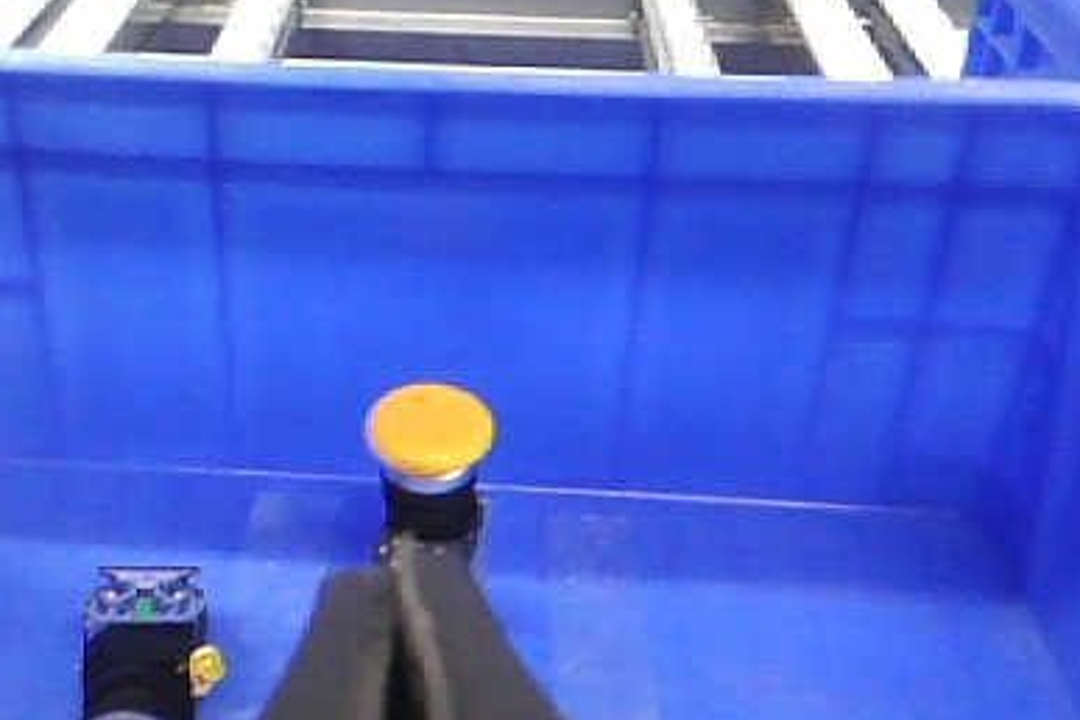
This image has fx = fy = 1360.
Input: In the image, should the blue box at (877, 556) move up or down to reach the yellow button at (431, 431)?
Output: up
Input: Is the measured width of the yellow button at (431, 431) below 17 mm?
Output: nope
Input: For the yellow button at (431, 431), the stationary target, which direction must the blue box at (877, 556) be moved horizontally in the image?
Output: left
